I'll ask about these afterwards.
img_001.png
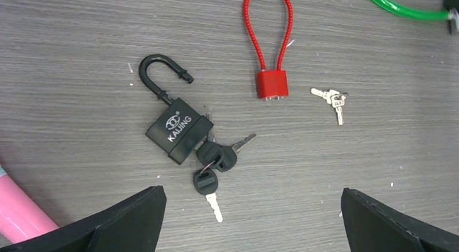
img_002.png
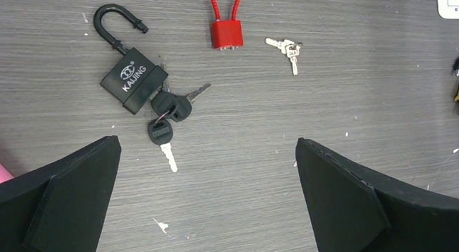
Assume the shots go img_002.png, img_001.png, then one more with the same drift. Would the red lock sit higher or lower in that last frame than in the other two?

Lower.

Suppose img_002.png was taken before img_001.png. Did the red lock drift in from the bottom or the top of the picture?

The top.

